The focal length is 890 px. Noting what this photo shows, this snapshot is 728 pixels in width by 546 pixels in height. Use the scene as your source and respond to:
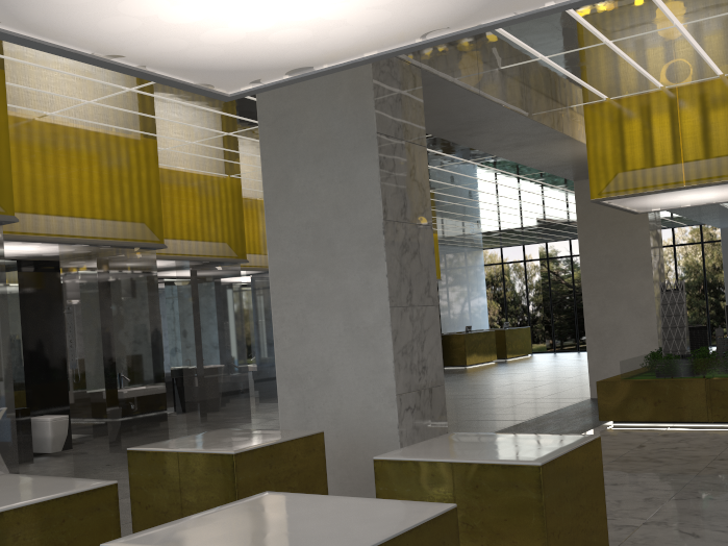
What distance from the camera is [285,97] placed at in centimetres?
1103

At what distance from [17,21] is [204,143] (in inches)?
475

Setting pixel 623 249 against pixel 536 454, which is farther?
pixel 623 249

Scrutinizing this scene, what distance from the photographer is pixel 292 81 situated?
279 inches

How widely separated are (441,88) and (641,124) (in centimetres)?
558

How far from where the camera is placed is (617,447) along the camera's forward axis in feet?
48.3

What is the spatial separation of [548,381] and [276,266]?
1968cm

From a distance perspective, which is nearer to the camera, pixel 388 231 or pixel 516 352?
pixel 388 231

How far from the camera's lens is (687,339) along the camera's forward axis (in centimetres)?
1907

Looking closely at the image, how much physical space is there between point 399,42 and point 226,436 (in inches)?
169

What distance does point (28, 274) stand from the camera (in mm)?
17014

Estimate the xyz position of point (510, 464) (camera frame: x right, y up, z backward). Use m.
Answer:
(1.00, -1.35, -6.46)

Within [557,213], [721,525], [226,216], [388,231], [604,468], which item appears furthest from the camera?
[557,213]

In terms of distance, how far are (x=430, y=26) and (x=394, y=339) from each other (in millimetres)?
4773

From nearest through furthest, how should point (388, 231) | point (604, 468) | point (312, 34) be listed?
point (312, 34), point (388, 231), point (604, 468)

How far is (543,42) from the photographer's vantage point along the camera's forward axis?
13093 mm

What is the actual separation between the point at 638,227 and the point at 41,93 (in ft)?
49.5

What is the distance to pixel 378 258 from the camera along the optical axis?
34.2 ft

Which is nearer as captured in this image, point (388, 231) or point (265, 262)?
point (388, 231)

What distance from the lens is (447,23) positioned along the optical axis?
245 inches

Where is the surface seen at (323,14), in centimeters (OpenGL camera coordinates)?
(-27, 162, -573)

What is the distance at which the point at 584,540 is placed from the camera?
7082 mm

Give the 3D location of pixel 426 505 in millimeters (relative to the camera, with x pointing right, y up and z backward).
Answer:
(334, -1299, -5035)
